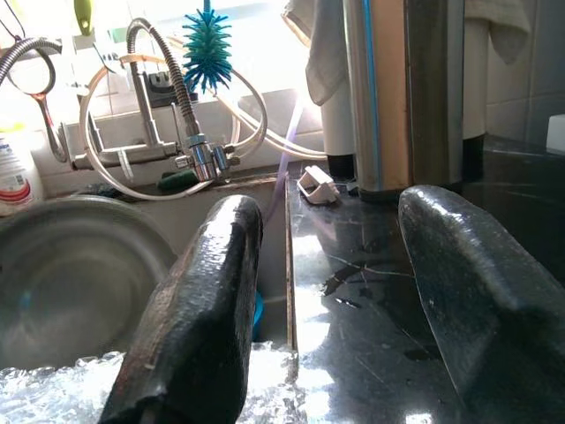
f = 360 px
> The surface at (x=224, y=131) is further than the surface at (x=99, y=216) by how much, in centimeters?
26.8
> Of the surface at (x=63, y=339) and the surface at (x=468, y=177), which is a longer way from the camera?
surface at (x=468, y=177)
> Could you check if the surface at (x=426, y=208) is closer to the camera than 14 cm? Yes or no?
Yes.
